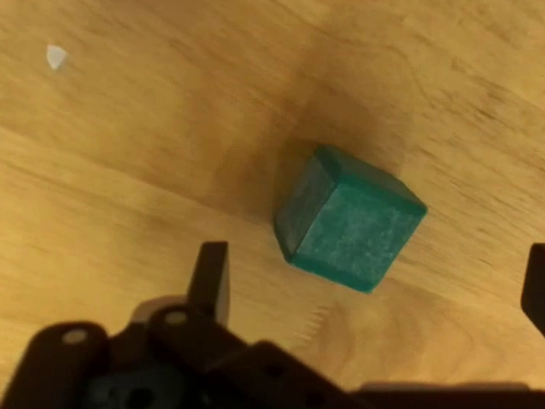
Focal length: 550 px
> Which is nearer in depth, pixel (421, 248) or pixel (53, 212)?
pixel (53, 212)
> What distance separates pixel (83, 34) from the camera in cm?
~14.9 centimetres
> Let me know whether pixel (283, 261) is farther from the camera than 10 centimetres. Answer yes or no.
yes
